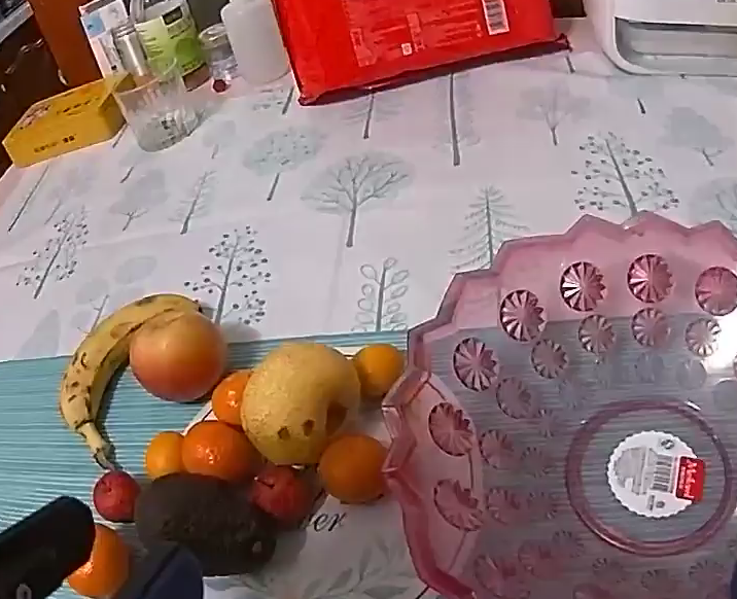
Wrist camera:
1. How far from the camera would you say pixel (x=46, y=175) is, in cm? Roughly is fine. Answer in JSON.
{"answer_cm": 74}
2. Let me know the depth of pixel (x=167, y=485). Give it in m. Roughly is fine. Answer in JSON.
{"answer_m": 0.32}
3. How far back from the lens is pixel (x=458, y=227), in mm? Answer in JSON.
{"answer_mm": 481}
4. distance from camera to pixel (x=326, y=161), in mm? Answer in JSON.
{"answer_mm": 585}
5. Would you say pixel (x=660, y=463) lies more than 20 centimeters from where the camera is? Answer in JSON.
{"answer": true}
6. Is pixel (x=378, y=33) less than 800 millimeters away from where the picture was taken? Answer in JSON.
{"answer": true}
